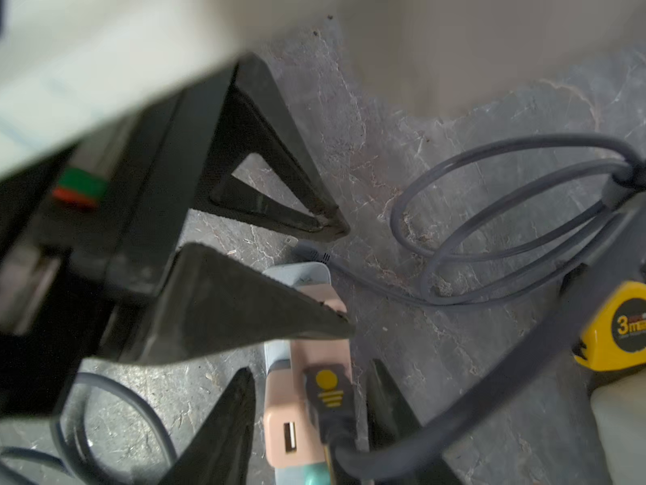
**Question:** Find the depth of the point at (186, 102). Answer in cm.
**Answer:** Around 6.0 cm.

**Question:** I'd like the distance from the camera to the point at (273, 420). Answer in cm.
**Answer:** I'd estimate 11.6 cm.

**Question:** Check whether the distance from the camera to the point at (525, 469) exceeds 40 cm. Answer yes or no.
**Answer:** No.

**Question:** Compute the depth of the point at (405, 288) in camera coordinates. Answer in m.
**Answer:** Approximately 0.203 m.

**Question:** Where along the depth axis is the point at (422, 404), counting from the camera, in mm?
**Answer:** Estimated at 205 mm.

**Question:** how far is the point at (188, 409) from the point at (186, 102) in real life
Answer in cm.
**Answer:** approx 19.1 cm

